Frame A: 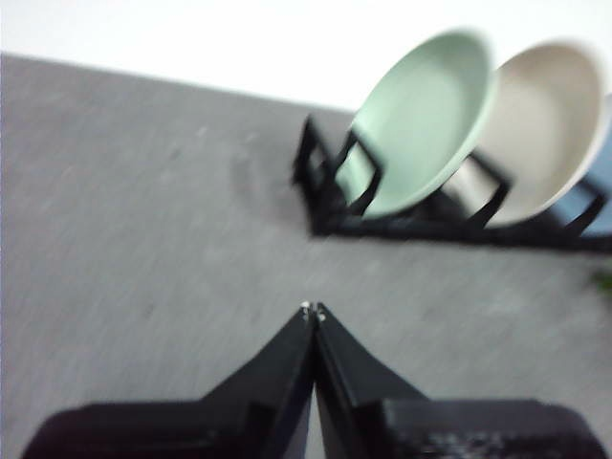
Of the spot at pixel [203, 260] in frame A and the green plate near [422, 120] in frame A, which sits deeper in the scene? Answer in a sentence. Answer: From the camera's viewpoint, the farther of the spot at pixel [203, 260] in frame A and the green plate near [422, 120] in frame A is the green plate near [422, 120] in frame A.
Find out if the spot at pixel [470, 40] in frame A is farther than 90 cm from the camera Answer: nope
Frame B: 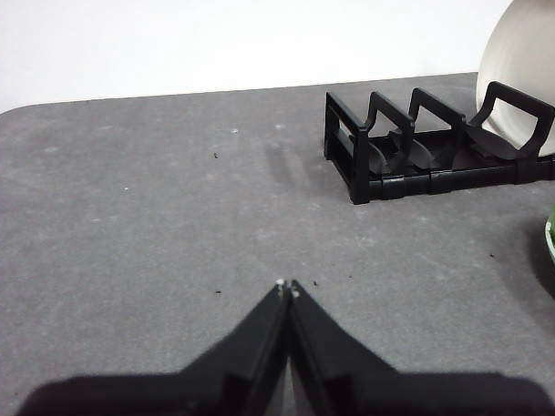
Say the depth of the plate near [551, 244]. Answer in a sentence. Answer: Seen from the camera, the plate near [551, 244] lies at a depth of 30.1 cm.
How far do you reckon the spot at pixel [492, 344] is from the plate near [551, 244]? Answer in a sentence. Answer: Between the spot at pixel [492, 344] and the plate near [551, 244], the distance is 9.7 cm.
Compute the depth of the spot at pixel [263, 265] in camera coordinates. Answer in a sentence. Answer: The depth at the spot at pixel [263, 265] is 33.5 cm.
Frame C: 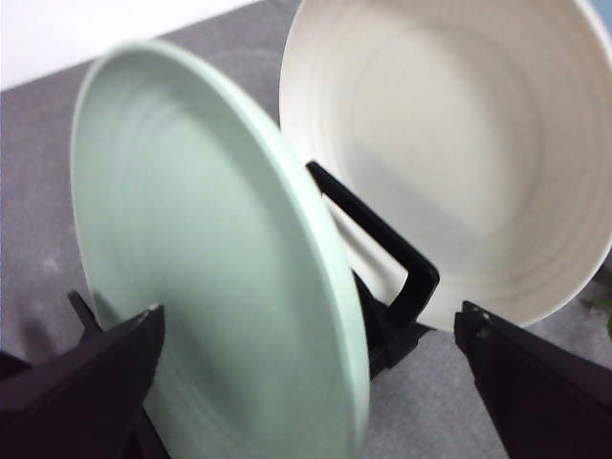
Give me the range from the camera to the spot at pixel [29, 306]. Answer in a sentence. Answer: From where the picture was taken, the spot at pixel [29, 306] is about 30.1 cm away.
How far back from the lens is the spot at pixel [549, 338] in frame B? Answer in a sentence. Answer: The depth of the spot at pixel [549, 338] in frame B is 26.3 cm.
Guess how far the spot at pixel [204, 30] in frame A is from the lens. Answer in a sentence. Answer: The range from the camera to the spot at pixel [204, 30] in frame A is 69.0 cm.
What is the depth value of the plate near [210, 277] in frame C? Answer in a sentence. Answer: The plate near [210, 277] in frame C appears at a camera distance of 19.5 cm.
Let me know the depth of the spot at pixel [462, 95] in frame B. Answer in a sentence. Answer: Relative to the camera, the spot at pixel [462, 95] in frame B sits at a depth of 70.3 cm.
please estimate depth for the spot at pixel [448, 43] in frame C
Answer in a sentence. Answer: Along the camera's viewing axis, the spot at pixel [448, 43] in frame C is 21.3 cm out.
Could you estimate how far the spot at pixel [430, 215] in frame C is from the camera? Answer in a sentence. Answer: From the lens, the spot at pixel [430, 215] in frame C is about 25.6 cm away.
